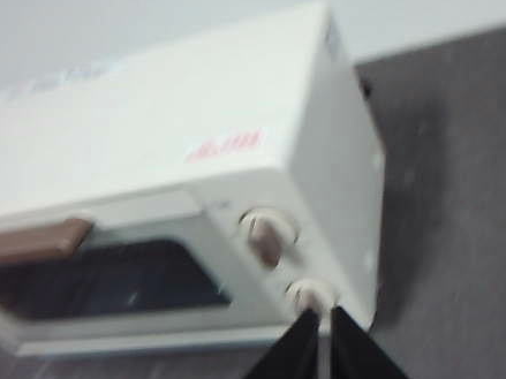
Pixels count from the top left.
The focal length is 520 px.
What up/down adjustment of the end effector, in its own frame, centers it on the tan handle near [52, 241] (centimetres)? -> It's 6.9 cm down in the gripper's frame.
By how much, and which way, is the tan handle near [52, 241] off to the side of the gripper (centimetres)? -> I'd say 16.6 cm to the left.
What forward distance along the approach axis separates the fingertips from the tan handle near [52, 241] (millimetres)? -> 187 mm from the fingertips.
